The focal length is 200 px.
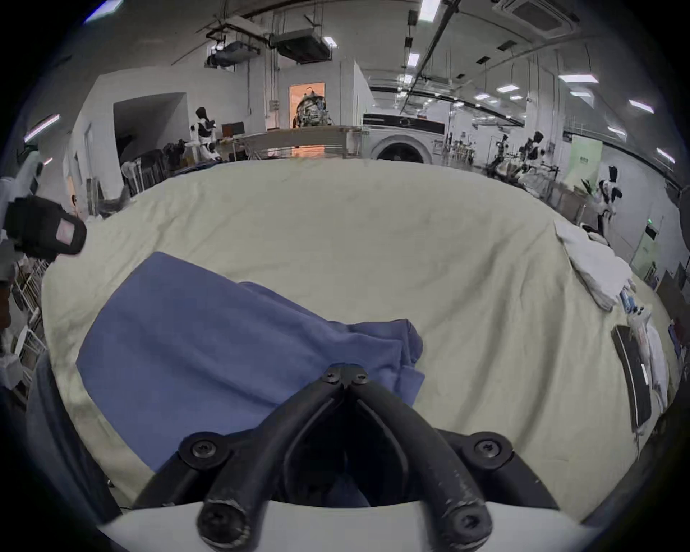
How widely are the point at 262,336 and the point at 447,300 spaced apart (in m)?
0.177

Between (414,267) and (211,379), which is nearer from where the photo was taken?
(211,379)

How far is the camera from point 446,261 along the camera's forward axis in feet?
0.715

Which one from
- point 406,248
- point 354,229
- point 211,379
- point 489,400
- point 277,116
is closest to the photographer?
point 489,400

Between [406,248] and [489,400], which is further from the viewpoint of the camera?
[406,248]

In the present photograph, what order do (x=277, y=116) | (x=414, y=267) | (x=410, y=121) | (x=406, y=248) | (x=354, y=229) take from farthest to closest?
(x=277, y=116), (x=410, y=121), (x=354, y=229), (x=406, y=248), (x=414, y=267)

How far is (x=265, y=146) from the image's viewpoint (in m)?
1.223

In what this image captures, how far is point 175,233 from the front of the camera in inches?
10.83

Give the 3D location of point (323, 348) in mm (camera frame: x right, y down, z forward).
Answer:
(-19, 66, 181)

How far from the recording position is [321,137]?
1130mm

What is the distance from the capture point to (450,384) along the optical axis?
0.119 metres

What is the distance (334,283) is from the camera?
0.191 m

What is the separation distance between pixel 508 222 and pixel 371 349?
37.1 centimetres

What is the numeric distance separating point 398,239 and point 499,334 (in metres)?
0.162

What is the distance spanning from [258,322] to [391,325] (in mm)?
124

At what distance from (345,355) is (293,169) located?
0.601m

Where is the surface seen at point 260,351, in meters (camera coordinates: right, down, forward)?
(-0.078, 0.070, 0.171)

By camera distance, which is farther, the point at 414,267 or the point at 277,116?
the point at 277,116

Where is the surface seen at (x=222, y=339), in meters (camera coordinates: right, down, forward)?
(-0.119, 0.062, 0.170)

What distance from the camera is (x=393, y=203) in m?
0.344

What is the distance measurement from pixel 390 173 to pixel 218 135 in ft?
18.862

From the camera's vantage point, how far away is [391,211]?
1.035ft

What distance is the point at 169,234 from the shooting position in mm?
272
